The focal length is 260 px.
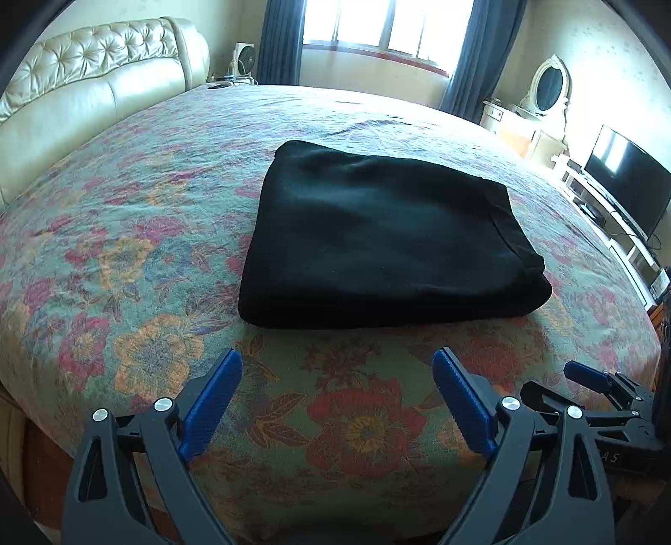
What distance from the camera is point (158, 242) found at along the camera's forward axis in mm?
220

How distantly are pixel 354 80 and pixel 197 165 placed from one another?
296.0 centimetres

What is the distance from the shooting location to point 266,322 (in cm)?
17.0

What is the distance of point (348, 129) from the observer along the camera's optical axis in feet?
1.79

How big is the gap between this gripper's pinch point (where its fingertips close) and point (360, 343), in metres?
0.06

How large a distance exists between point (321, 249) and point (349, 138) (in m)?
0.42

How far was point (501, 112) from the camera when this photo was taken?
6.189 ft

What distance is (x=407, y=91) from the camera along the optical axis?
238.5cm

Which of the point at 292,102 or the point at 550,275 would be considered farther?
the point at 292,102

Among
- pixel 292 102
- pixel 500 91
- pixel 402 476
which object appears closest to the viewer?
pixel 402 476

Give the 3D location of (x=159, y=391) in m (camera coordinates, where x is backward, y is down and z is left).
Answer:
(-0.132, 0.073, 0.118)

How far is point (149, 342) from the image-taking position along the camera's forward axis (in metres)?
0.15

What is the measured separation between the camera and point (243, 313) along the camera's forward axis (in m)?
0.17

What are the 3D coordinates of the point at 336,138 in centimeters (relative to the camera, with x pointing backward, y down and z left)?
(-48.5, -30.4, -0.2)

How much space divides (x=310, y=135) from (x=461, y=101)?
9.829ft

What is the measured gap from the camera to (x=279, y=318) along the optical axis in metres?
0.17

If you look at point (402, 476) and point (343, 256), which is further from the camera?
point (343, 256)

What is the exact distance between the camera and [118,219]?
236 mm

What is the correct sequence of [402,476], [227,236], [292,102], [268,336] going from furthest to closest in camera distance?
1. [292,102]
2. [227,236]
3. [268,336]
4. [402,476]

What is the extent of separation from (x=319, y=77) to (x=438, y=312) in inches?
125.73

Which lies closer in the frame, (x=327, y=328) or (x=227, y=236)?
(x=327, y=328)

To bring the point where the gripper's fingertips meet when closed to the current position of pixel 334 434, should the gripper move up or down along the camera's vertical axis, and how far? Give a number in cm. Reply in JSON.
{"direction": "down", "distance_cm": 6.0}

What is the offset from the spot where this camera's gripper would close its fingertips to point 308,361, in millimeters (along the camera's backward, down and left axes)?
(-41, 20, 18)

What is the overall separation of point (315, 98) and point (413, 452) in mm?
1156

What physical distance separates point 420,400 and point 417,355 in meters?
0.04

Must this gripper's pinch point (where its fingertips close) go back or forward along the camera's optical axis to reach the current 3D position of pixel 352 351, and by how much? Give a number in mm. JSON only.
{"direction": "forward", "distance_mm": 51}

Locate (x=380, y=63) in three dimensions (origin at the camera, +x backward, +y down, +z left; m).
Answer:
(-2.143, -2.539, -0.516)
